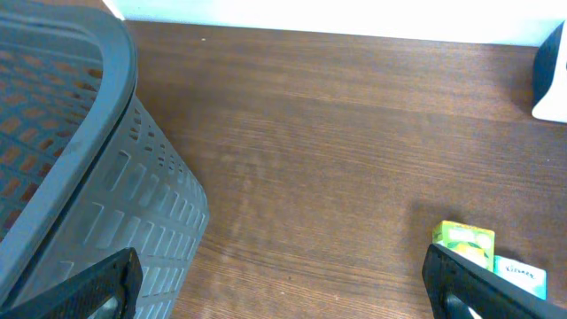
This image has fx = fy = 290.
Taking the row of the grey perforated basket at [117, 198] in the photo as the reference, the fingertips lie below it.
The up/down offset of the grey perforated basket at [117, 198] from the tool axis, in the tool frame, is 1.4 in down.
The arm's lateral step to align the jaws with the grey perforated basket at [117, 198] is 4.4 in to the left.
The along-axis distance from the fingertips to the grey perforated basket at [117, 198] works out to 3.6 in.
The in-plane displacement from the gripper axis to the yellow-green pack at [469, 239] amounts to 8.2 in to the right and 5.8 in down.
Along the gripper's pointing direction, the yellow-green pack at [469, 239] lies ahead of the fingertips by 7.0 in.
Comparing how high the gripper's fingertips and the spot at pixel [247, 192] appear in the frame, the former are lower.
